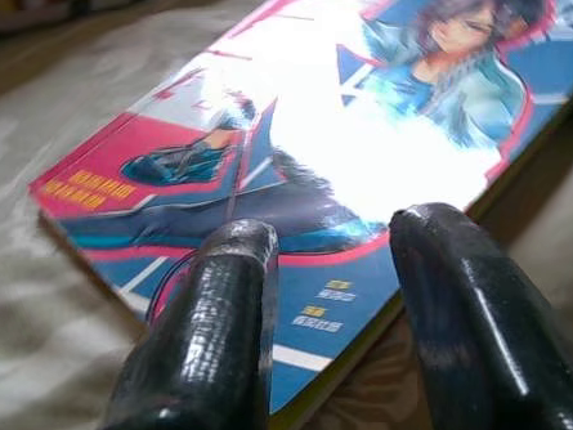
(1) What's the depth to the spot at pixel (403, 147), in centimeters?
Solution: It's 18.3 centimeters away.
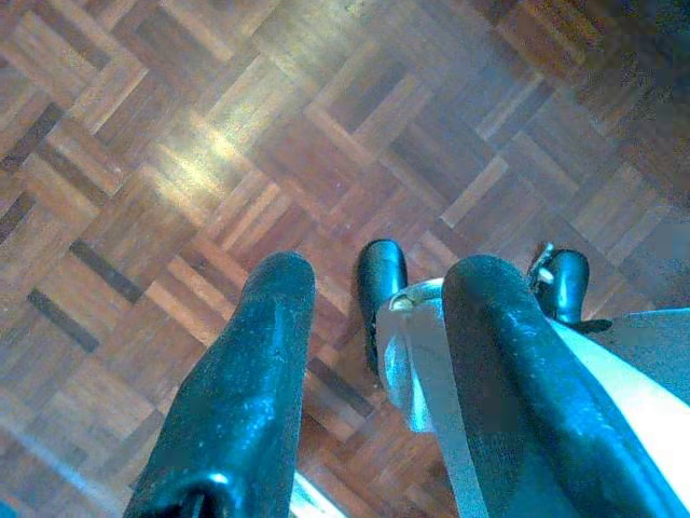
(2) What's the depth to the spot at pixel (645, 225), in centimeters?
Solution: It's 66.0 centimeters away.
